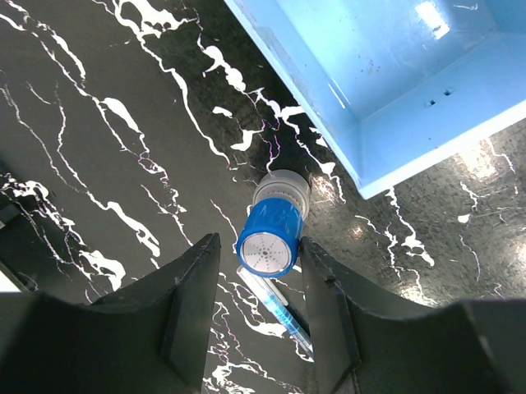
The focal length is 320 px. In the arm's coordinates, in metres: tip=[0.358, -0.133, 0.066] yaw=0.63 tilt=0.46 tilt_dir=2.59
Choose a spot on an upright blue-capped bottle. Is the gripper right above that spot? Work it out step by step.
Upright blue-capped bottle: pixel (269, 237)
Spot straight below the gripper: (260, 241)
Gap right in the image ~ 0.006 m
Gap up in the image ~ 0.008 m
Image right, in the arm's axes = (cos(yaw), sin(yaw)) = (cos(0.63), sin(0.63)) = (0.808, 0.589)
Image up, in the arm's axes = (-sin(yaw), cos(yaw)) = (-0.589, 0.808)
Move = gap right * image right + gap up * image up = 0.006 * (0.808, 0.589) + 0.008 * (-0.589, 0.808) = (0.000, 0.010) m
New position = tip + move = (0.358, -0.133) + (0.000, 0.010) = (0.358, -0.123) m
Distance to move = sqrt(0.000**2 + 0.010**2) = 0.010 m
Lined up (within 0.02 m)? 0.010 < 0.02, so yes
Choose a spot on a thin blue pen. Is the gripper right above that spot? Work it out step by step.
Thin blue pen: pixel (288, 319)
Spot straight below the gripper: (260, 241)
Gap right in the image ~ 0.012 m
Gap up in the image ~ -0.098 m
Image right, in the arm's axes = (cos(yaw), sin(yaw)) = (cos(0.63), sin(0.63)) = (0.808, 0.589)
Image up, in the arm's axes = (-sin(yaw), cos(yaw)) = (-0.589, 0.808)
Move = gap right * image right + gap up * image up = 0.012 * (0.808, 0.589) + (-0.098) * (-0.589, 0.808) = (0.067, -0.072) m
New position = tip + move = (0.358, -0.133) + (0.067, -0.072) = (0.425, -0.205) m
Distance to move = sqrt(0.067**2 + (-0.072)**2) = 0.098 m
Lined up (within 0.02 m)? 0.098 >= 0.02, so no
